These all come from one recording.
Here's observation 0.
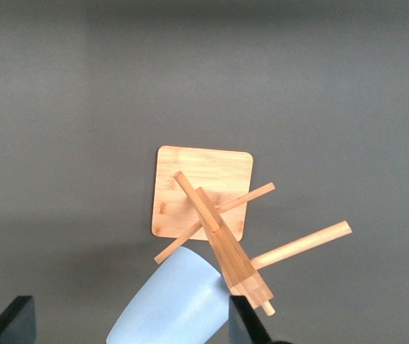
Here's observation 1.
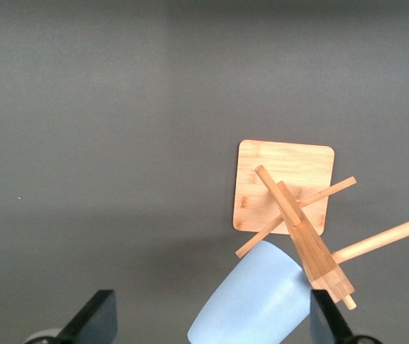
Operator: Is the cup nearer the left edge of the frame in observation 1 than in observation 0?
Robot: No
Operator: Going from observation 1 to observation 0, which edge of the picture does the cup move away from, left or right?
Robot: Right
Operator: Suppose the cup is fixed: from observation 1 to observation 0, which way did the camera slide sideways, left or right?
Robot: Right
